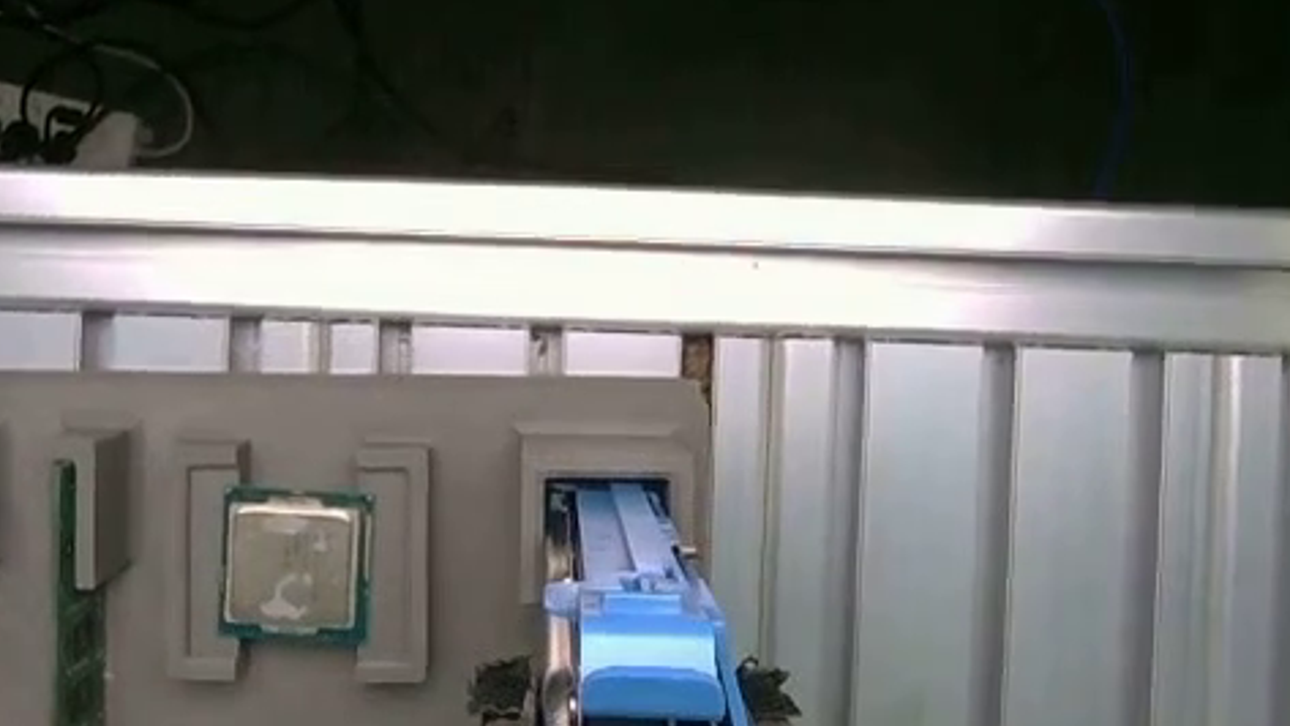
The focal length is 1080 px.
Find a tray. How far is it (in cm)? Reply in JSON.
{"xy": [459, 435], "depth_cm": 27.4}
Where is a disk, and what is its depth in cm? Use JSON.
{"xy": [647, 710], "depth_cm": 13.9}
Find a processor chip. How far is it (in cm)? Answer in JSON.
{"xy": [298, 571], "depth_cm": 26.4}
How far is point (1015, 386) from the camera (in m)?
0.28
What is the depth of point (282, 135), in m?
1.11
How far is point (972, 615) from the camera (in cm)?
28.2
